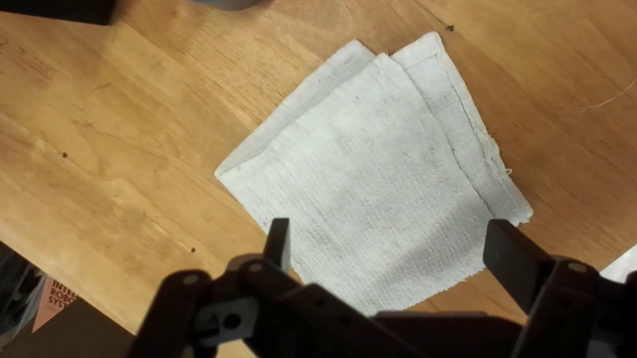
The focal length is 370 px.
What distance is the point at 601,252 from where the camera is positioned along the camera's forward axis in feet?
0.97

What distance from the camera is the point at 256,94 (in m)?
0.32

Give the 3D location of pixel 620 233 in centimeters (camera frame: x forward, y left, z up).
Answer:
(28.9, -23.8, -4.2)

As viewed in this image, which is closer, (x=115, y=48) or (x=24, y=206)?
(x=115, y=48)

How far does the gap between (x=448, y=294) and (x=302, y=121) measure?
0.21 metres

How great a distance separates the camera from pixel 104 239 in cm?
39.8

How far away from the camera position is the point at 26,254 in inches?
16.69

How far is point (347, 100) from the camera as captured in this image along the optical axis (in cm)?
28.1

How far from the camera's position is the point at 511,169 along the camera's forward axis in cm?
28.9

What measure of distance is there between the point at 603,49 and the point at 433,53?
115 millimetres

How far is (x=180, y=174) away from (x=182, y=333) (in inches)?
11.46

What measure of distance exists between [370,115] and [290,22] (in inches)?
3.87

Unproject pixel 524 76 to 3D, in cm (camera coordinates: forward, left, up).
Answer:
(26.7, -15.0, 7.7)

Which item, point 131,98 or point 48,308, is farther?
point 48,308

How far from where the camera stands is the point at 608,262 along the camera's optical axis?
11.71 inches

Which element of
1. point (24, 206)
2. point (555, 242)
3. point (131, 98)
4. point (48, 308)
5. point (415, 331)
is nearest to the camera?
point (415, 331)

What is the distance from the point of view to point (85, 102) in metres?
0.35
